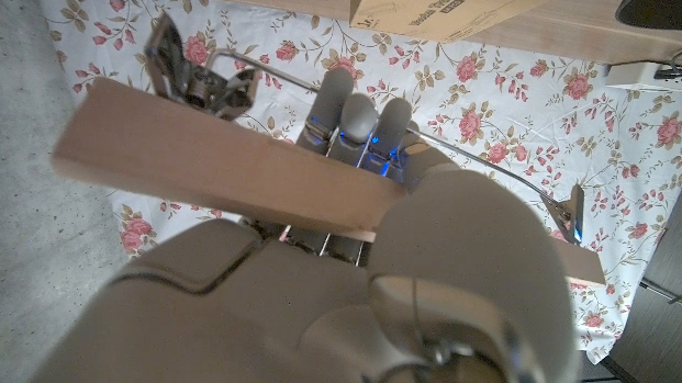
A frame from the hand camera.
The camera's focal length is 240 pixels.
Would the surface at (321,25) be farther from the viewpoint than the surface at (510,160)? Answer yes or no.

No.

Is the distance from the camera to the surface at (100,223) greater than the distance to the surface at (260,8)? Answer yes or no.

Yes.

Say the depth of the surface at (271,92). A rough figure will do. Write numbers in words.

Fifty-four centimetres.

